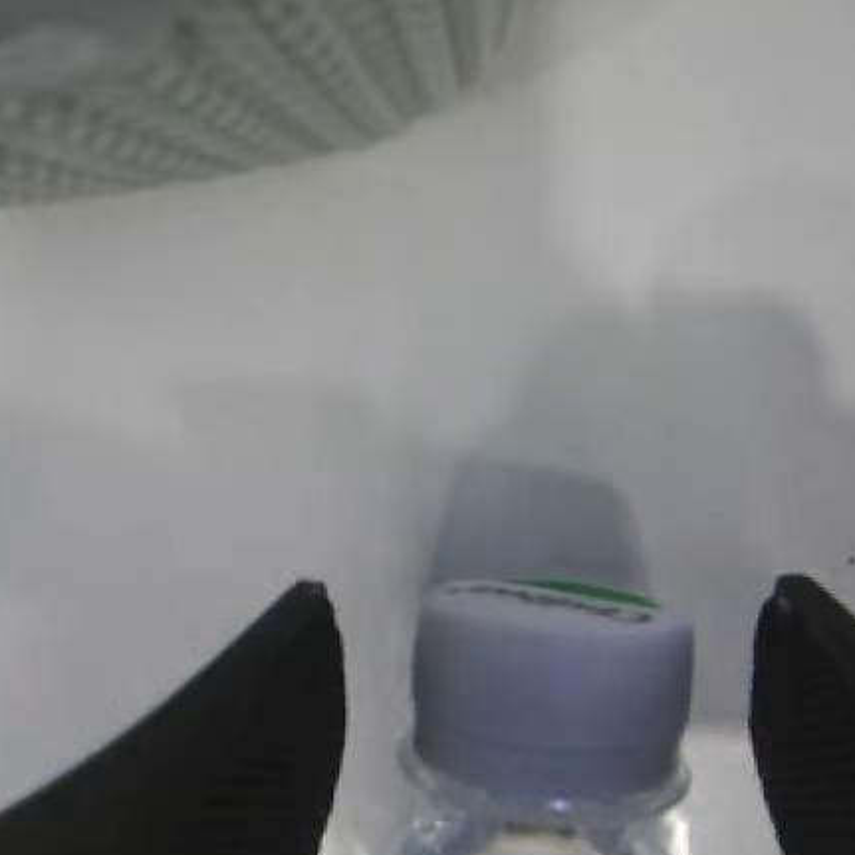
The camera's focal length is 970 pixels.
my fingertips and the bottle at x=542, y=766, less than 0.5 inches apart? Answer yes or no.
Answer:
No.
